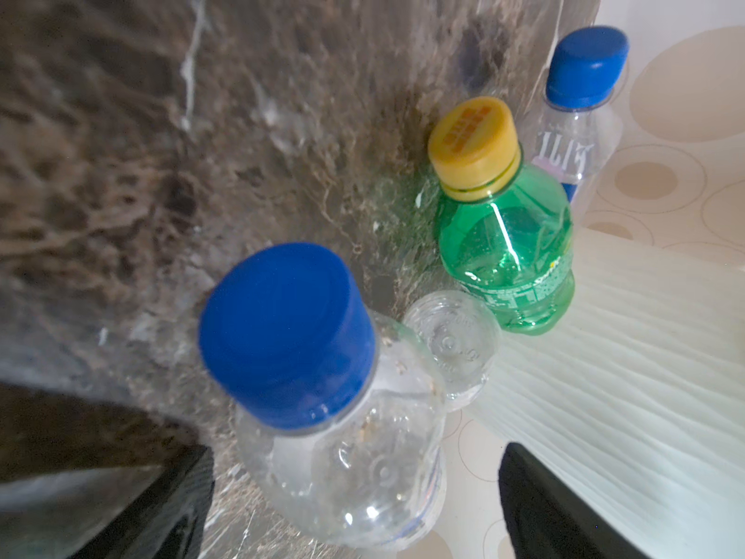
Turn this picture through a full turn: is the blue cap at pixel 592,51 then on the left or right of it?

right

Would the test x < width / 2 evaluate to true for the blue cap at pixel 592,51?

no

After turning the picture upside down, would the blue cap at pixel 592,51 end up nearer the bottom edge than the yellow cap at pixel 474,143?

yes

